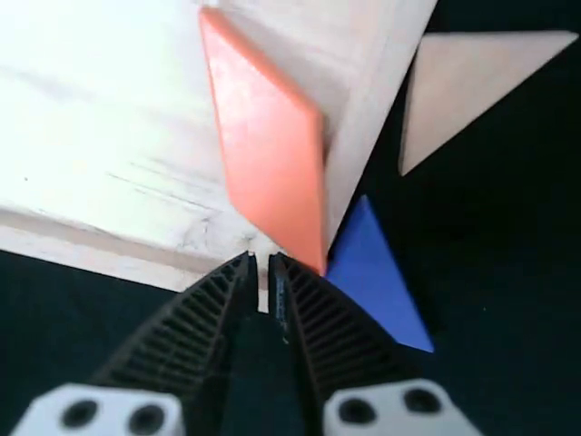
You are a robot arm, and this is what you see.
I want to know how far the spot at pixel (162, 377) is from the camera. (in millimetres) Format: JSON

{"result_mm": 83}

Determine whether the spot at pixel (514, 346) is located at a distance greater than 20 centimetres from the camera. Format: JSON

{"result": false}

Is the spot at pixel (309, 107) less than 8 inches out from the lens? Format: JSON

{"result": true}

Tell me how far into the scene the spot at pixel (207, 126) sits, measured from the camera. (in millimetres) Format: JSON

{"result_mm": 114}

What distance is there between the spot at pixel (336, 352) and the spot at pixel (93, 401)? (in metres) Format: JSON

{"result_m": 0.048}

